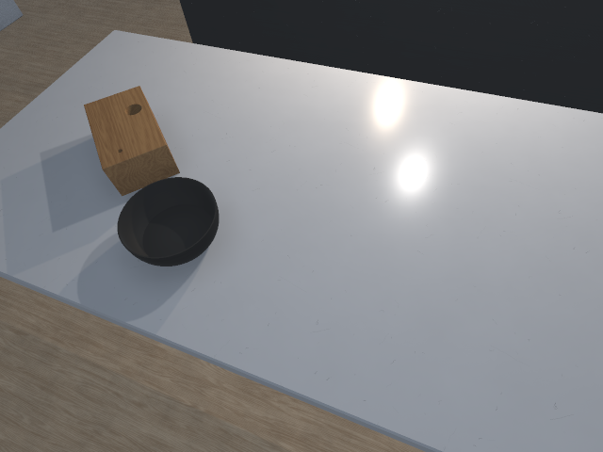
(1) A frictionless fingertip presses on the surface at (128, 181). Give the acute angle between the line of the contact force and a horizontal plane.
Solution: 0°.
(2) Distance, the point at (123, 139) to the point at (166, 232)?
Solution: 0.14 m.
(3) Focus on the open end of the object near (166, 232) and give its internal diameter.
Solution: 0.11 m.
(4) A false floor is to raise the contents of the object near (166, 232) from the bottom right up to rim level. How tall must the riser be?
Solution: 0.04 m.
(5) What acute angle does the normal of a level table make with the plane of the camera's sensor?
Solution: 56°.
